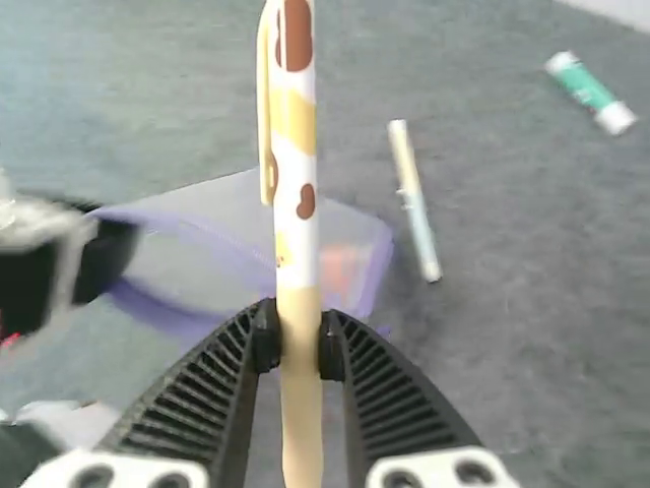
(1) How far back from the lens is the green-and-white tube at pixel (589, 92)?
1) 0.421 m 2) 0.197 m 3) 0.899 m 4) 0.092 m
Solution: 1)
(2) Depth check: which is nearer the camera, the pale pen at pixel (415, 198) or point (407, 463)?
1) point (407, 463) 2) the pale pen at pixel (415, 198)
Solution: 1)
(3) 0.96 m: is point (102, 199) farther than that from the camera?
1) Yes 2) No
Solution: 2)
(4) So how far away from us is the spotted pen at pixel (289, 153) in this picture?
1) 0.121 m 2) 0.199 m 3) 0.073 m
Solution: 1)
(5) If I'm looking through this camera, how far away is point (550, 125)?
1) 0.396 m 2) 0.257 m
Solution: 1)
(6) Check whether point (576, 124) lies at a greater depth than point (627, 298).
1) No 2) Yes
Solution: 2)
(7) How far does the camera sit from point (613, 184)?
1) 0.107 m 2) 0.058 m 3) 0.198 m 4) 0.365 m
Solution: 4)
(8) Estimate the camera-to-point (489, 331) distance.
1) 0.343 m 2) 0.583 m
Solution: 1)
